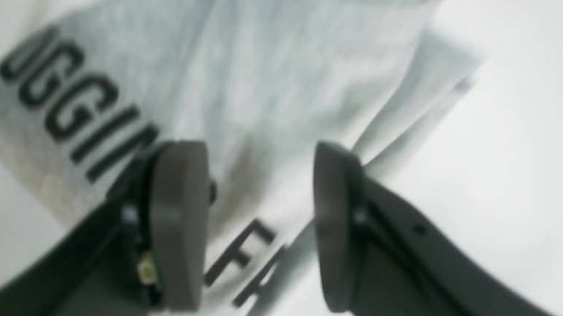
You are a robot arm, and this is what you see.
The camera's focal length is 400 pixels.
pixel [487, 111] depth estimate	24.9 cm
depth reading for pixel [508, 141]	24.2 cm
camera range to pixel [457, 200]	22.6 cm
